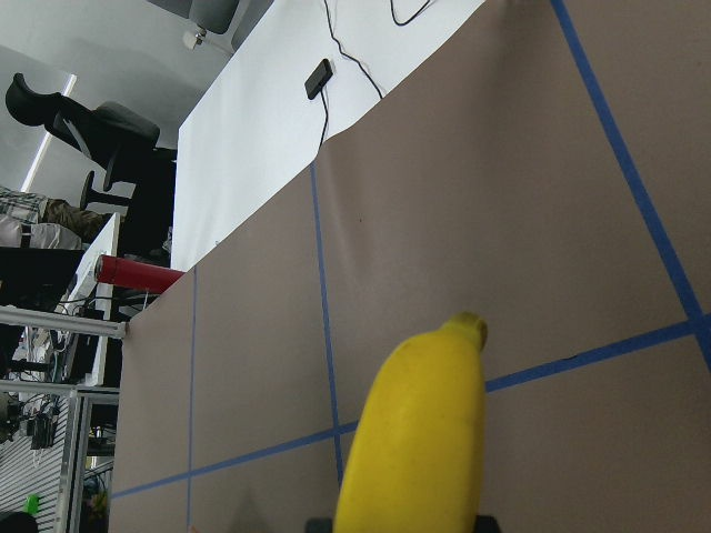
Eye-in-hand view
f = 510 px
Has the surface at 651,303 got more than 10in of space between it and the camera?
yes
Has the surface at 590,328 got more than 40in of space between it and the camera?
no
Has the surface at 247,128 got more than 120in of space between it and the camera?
no
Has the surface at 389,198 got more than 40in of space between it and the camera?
no
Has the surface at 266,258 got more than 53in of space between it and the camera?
no
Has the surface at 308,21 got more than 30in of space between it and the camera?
yes
